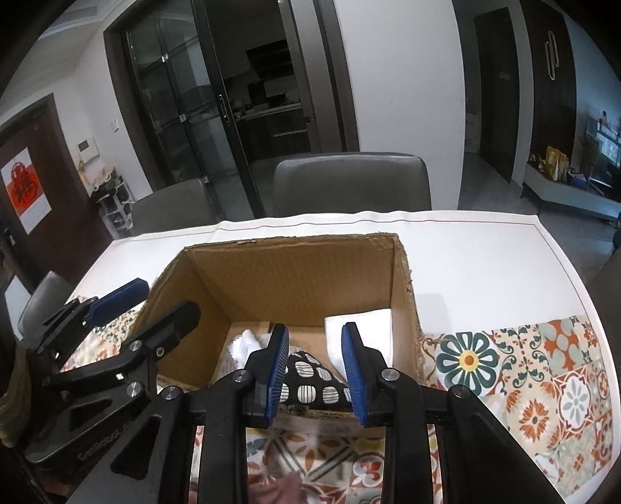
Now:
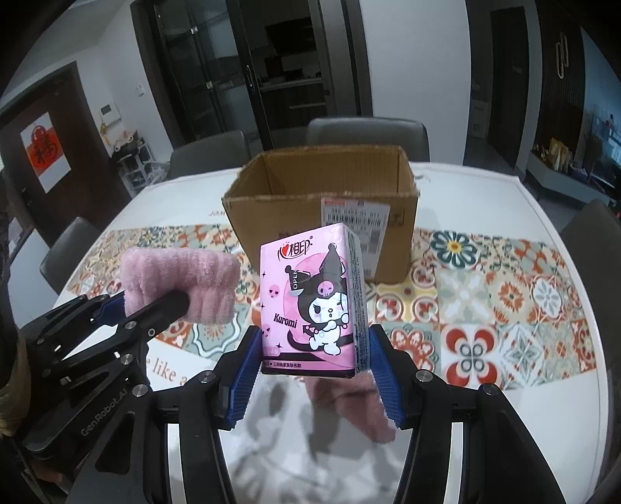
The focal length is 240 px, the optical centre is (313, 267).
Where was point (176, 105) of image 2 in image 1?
[151, 141]
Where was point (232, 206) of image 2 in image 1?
hidden
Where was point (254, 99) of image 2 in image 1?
[229, 132]
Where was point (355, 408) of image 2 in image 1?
out of view
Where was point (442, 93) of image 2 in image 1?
[434, 111]
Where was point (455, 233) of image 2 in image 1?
[471, 336]
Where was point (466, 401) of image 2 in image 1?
on the gripper
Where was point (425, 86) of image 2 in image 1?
[416, 104]
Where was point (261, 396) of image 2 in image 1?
out of view
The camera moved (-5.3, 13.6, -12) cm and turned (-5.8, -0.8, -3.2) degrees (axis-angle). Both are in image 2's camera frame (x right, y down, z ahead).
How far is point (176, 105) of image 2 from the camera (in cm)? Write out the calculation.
Same point in image 1: (151, 141)
Lens distortion: too large to triangulate
Depth ≈ 133.9 cm
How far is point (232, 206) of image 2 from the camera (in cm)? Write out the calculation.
Same point in image 1: hidden, so can't triangulate
Depth ≈ 27.5 cm
